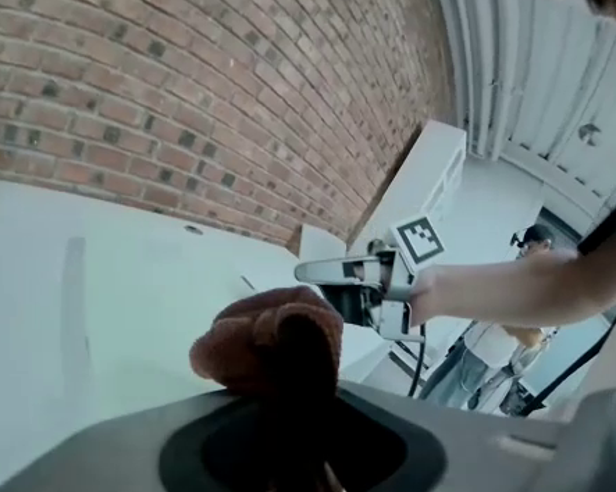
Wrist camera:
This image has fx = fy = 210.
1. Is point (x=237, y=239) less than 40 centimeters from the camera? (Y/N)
N.
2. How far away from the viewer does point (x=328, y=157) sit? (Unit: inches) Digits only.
37.6
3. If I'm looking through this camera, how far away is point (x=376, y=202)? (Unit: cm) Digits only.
145.2
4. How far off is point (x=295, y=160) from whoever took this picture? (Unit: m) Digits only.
0.841
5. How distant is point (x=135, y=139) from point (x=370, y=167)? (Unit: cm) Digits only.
113.5
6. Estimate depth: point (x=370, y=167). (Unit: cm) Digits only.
121.3
